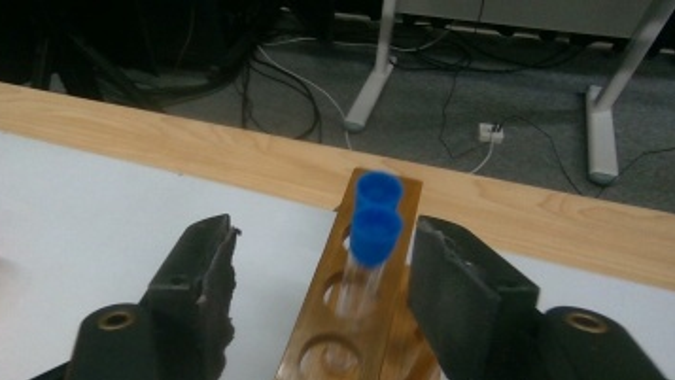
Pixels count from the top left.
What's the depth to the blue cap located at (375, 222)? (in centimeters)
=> 13.5
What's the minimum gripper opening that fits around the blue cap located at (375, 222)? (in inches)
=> 0.6
